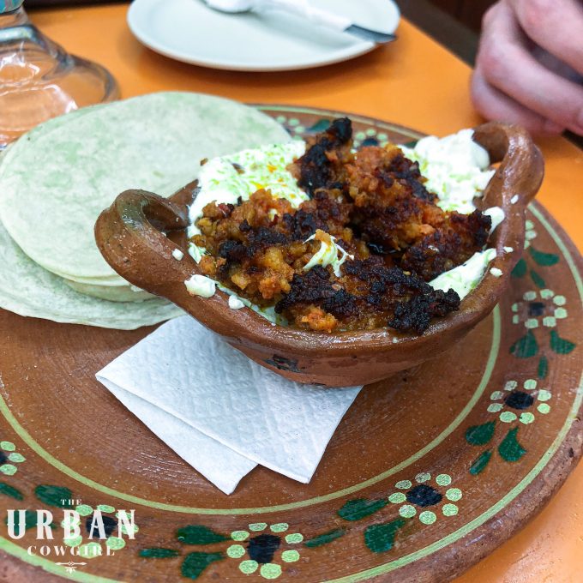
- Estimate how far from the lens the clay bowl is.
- 31.2 cm
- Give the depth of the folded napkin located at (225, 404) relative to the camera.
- 34.8 cm
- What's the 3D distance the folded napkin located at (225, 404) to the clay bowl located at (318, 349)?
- 5.5 cm
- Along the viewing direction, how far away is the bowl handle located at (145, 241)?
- 31.3 cm
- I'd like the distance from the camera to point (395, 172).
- 37.8 cm
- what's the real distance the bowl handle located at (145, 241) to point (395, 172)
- 11.8 cm
